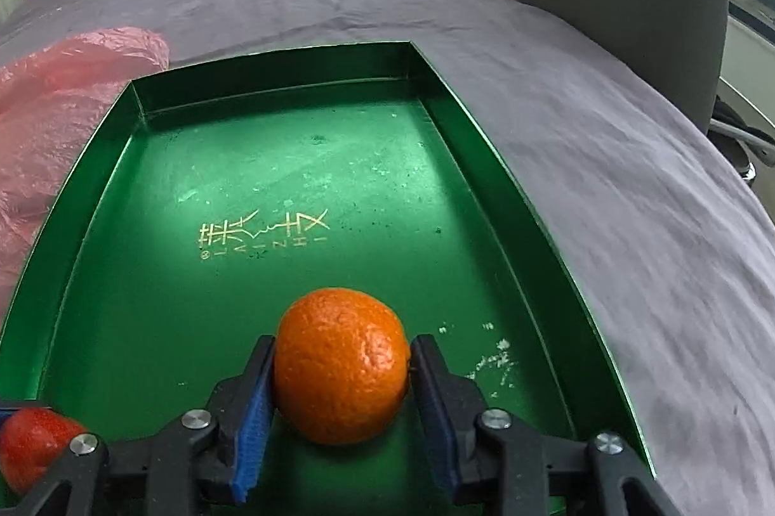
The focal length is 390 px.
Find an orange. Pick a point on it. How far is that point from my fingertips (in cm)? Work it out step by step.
Where the fingertips would meet: at (348, 350), depth: about 12.9 cm
Orange: at (341, 364), depth: about 9.3 cm
Ahead = object depth - fingertip depth = 9.3 - 12.9 = -3.6 cm
Right of the fingertips: about -0.2 cm
Down from the fingertips: about -0.7 cm
Straight-line distance = sqrt(ahead^2 + right^2 + down^2) = sqrt((-3.6)^2 + (-0.2)^2 + (-0.7)^2) = 3.7 cm
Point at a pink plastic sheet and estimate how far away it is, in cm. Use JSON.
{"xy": [14, 149], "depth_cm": 23.7}
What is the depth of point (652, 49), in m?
0.292
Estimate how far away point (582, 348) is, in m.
0.110
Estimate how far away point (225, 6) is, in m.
0.476
